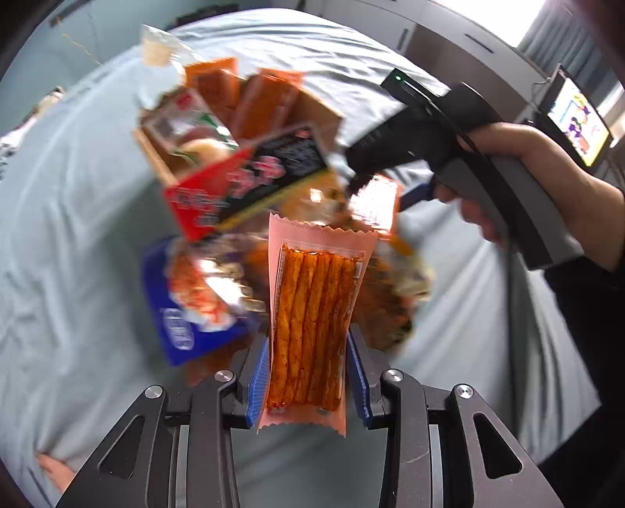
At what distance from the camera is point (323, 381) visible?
0.112m

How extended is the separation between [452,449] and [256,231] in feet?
0.629

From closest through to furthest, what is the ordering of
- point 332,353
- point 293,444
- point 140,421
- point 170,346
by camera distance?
point 140,421 < point 332,353 < point 170,346 < point 293,444

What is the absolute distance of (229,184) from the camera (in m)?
0.174

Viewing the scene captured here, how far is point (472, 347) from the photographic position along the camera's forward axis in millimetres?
253

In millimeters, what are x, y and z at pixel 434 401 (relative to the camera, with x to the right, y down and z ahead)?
(41, 45, 63)

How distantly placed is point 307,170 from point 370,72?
0.407m

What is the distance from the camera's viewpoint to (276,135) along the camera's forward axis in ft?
0.607

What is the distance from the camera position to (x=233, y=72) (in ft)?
0.654

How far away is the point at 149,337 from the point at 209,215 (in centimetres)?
14.0

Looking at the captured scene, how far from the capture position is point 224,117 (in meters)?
0.241

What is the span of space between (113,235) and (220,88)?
0.700ft

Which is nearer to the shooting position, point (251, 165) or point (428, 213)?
point (251, 165)

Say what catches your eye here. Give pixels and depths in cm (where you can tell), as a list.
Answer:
- black-red packet (266, 168): 18.7 cm
- open cardboard box (316, 113): 23.1 cm
- monitor (578, 121)
- blue packet (184, 309): 17.4 cm

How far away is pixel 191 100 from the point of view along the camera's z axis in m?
0.186

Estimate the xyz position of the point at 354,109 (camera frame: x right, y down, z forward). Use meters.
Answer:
(0.076, -0.266, 0.340)

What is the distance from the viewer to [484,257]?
0.302m

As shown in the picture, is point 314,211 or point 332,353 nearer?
point 332,353
